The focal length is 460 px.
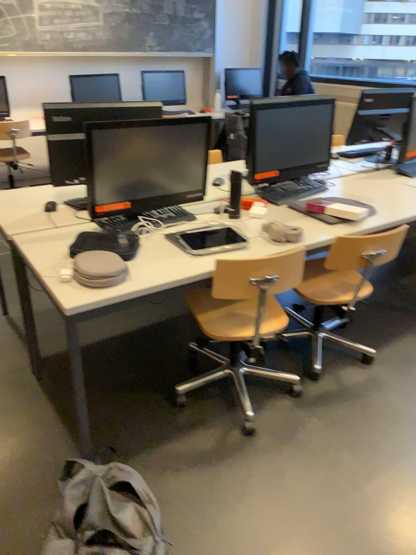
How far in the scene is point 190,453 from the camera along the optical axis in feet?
5.98

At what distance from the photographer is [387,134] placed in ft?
10.2

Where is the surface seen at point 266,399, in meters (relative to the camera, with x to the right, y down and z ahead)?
(0.28, 0.59, 2.13)

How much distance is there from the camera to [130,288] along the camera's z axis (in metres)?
1.54

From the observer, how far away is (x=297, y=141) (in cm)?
250

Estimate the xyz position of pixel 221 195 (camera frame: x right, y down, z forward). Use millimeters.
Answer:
(74, -405, 2441)

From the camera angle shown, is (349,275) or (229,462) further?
(349,275)

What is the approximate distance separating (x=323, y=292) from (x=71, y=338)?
120 cm

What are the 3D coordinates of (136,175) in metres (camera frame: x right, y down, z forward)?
(-0.30, -0.41, 1.98)

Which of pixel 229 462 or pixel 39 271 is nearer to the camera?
pixel 39 271

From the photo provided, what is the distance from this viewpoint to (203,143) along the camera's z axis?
213cm

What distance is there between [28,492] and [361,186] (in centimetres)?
229

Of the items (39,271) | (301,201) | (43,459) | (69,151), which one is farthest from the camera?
(301,201)

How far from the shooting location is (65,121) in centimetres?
211

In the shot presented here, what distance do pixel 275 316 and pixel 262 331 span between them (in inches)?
4.2

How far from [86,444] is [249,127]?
5.36 feet

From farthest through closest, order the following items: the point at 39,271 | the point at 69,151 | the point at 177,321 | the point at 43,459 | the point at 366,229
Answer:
the point at 177,321 > the point at 69,151 > the point at 366,229 > the point at 43,459 > the point at 39,271

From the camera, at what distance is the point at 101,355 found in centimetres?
238

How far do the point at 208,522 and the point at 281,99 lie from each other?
6.45 ft

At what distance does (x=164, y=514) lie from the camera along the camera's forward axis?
1.57 m

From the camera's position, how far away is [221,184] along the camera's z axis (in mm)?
2490

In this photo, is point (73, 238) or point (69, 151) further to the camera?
point (69, 151)

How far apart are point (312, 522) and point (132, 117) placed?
1794mm
